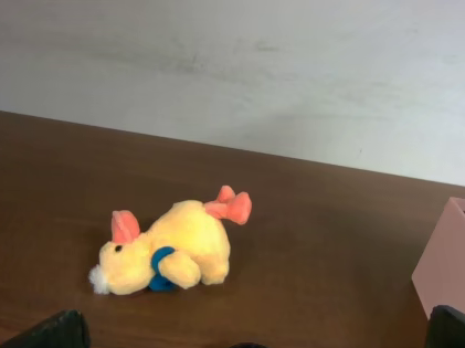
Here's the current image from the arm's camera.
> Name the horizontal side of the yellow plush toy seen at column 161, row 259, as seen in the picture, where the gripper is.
Right
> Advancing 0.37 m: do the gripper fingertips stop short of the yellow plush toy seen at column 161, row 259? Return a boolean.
False
